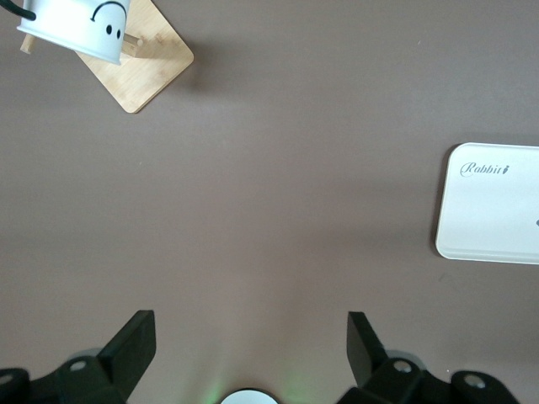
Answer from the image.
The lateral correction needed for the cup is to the left.
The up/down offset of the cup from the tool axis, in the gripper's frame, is 0.223 meters up.
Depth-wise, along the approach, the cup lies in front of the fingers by 0.172 meters.
